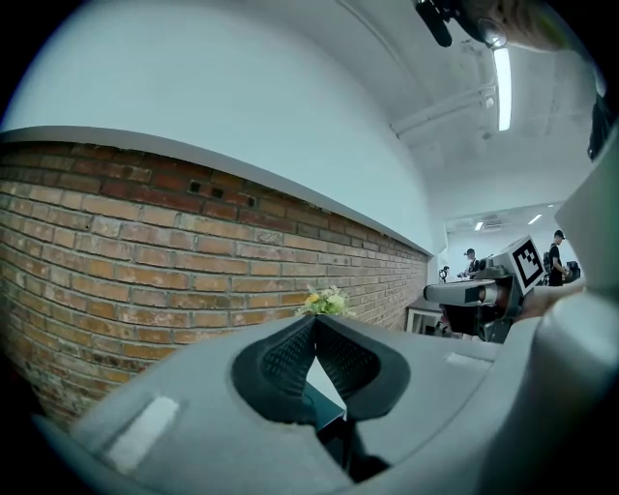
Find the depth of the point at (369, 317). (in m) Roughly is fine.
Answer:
0.92
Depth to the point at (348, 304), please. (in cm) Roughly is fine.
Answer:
79
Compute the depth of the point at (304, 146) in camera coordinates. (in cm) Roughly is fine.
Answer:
49
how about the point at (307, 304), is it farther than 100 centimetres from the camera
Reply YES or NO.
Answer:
NO
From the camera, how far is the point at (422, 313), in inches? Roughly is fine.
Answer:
50
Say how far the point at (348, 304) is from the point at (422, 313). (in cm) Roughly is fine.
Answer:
117
